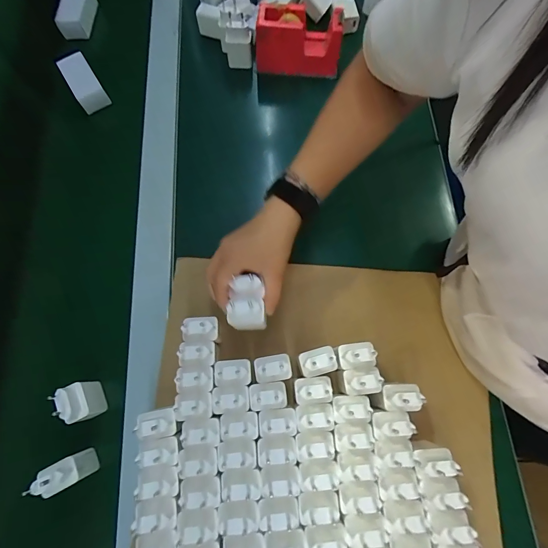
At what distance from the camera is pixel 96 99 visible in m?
0.515

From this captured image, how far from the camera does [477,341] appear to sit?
0.322 metres

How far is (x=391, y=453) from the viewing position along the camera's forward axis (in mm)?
326

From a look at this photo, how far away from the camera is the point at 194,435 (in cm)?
32.1

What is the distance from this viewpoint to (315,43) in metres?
0.506

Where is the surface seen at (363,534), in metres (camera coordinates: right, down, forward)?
(0.082, 0.238, 0.295)

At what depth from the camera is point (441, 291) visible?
1.365 ft

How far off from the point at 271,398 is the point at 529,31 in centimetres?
32.2

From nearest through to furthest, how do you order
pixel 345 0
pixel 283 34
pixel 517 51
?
pixel 517 51, pixel 283 34, pixel 345 0

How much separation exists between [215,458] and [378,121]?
0.393m

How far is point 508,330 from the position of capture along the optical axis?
0.256 m

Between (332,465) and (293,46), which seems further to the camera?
(293,46)

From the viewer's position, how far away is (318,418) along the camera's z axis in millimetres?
323

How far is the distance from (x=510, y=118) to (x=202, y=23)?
21.47 inches

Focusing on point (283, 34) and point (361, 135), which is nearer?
point (361, 135)

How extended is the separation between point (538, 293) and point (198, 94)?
28.57 inches

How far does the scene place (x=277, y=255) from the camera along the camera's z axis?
339mm

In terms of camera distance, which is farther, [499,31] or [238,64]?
[238,64]

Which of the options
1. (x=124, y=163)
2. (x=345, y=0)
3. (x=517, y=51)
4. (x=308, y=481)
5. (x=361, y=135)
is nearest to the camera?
(x=517, y=51)

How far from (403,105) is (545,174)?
0.232 meters

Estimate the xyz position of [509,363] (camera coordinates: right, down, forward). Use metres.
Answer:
(0.214, 0.081, 0.292)

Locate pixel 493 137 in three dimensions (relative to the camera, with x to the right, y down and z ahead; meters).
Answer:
(0.123, -0.077, 0.182)

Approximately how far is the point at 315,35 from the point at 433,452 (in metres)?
0.590
